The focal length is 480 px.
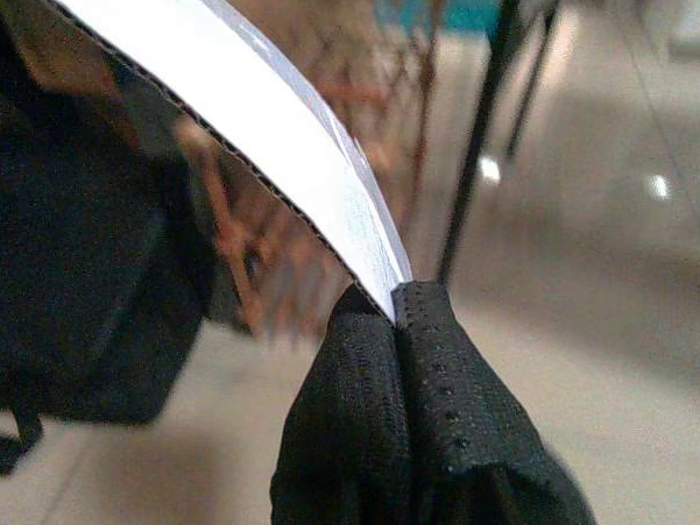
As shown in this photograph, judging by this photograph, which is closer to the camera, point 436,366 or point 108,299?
point 436,366

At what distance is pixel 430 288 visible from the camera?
85mm

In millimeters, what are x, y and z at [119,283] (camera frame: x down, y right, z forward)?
(27, -301, 618)

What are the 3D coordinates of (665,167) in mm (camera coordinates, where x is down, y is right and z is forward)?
(-226, 746, 1125)

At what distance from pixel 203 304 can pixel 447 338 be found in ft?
2.760

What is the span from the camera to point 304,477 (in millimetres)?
60

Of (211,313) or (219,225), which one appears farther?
(211,313)

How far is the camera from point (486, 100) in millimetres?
536

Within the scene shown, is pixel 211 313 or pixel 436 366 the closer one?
pixel 436 366

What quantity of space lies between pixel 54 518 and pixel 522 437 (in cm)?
85.3

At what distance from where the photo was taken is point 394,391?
0.211 ft

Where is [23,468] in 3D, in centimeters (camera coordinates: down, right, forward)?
(32.2, -50.9, 73.4)

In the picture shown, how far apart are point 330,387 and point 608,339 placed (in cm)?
95.5

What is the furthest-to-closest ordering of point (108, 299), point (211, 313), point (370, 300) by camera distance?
point (211, 313), point (108, 299), point (370, 300)

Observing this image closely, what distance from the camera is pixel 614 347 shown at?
871 mm

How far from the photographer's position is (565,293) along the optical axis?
91.7 centimetres

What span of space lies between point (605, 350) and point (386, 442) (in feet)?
3.096

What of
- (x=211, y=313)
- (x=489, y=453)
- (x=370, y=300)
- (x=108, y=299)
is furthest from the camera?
(x=211, y=313)

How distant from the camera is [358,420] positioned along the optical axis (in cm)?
6.1

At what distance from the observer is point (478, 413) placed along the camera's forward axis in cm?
6.1

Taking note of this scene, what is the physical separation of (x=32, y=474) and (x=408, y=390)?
88.5 centimetres

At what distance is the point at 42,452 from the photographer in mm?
748

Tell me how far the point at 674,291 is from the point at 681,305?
0.030 meters
